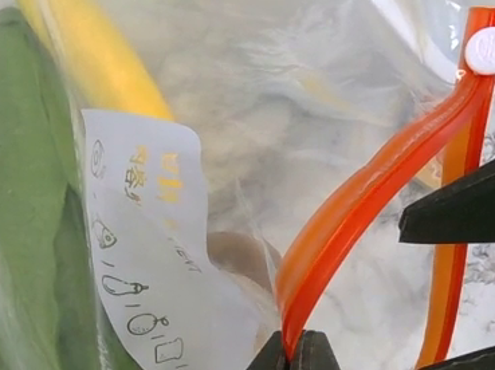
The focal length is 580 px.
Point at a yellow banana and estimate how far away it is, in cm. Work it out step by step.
Position in the image: (98, 60)
Opposite edges: (55, 55), (108, 18)
Size in the image = √((108 − 55)² + (55 − 18)²) = 65 px
Physical size ≈ 3.2 cm
Distance from the camera = focal length × physical size ÷ size in the image = 580 × 3.2 ÷ 65 = 28.6 cm
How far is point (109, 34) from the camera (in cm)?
29.0
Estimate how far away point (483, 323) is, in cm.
50.5
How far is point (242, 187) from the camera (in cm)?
38.1
